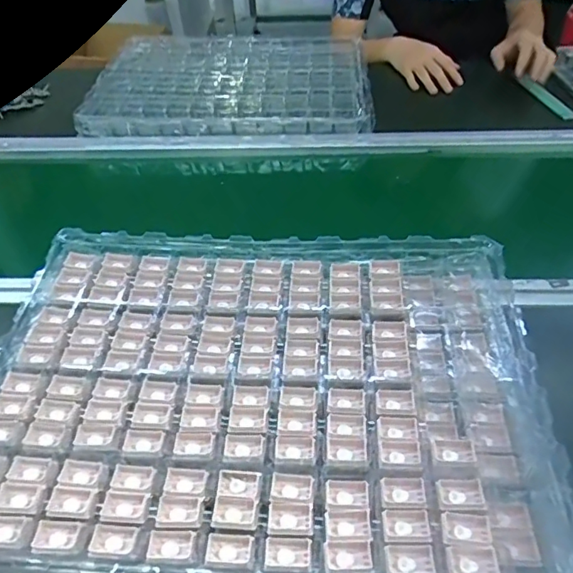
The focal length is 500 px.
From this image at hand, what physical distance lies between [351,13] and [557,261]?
0.757 metres

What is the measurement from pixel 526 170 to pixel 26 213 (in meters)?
1.314

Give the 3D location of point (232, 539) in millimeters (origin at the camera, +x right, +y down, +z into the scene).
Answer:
(-40, 188, 372)

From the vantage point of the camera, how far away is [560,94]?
90.6cm

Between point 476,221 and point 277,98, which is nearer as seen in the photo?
point 277,98

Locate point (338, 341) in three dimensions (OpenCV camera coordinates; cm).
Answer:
(5.1, 5.4, 49.1)

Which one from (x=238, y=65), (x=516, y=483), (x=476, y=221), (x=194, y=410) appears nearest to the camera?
(x=516, y=483)

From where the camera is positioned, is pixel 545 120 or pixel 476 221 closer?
pixel 545 120

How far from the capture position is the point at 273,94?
935mm

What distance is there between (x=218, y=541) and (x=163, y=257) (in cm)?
31.5

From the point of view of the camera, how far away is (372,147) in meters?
0.808

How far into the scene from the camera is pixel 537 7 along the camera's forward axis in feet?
3.595

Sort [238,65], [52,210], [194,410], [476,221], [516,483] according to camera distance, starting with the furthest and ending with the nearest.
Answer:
[52,210] → [476,221] → [238,65] → [194,410] → [516,483]

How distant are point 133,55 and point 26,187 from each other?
0.580 meters

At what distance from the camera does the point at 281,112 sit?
894 millimetres

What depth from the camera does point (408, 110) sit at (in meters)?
1.001

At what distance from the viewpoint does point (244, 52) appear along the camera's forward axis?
1.040m

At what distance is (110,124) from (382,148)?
46.6 centimetres

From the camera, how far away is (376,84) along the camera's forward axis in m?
1.046

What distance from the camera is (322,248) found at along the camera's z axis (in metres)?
0.564

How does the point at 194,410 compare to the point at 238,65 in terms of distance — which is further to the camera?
the point at 238,65

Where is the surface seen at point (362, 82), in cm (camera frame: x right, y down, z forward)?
(14.2, -38.3, 94.0)

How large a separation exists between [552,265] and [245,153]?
0.804m
